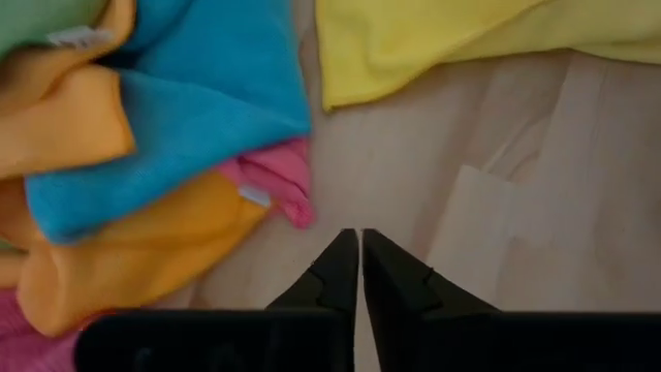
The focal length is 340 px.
[INFO] pixel (29, 315) depth (from camera): 18.3 centimetres
[INFO] pixel (482, 166)–pixel (181, 285) distance: 21.6 centimetres
[INFO] pixel (380, 311) range from camera: 8.1 centimetres
